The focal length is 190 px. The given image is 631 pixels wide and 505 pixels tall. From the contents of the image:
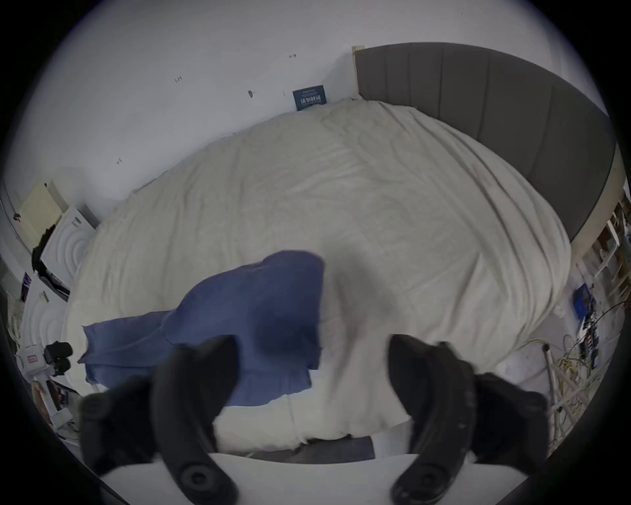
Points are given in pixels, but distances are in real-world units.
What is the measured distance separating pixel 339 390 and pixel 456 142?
543 mm

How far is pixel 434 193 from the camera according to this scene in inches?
10.66

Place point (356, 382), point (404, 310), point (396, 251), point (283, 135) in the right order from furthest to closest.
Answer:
point (283, 135), point (396, 251), point (404, 310), point (356, 382)

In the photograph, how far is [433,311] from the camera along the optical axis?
178mm

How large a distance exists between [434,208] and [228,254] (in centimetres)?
34.1

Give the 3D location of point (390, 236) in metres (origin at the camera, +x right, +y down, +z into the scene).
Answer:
(0.104, -0.023, 0.246)

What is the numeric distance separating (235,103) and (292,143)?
67.7 centimetres

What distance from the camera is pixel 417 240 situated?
0.234m

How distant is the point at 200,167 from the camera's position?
1.833ft

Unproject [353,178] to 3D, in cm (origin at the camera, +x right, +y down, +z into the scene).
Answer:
(7.0, -13.9, 32.8)

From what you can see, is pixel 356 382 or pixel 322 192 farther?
pixel 322 192

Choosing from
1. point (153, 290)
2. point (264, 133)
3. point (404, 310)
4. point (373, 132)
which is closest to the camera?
point (404, 310)

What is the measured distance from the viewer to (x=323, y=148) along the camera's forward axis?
1.364 feet

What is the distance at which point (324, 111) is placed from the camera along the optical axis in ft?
2.112

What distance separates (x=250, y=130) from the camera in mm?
732

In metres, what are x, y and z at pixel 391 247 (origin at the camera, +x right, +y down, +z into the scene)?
(0.101, -0.007, 0.237)

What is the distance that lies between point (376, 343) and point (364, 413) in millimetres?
77

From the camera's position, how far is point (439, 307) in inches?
7.03

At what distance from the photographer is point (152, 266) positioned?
30.3 cm

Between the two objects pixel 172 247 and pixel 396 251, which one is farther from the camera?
pixel 172 247

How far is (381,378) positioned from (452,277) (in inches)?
5.85

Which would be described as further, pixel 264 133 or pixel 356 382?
pixel 264 133

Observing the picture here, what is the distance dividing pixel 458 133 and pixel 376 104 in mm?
408
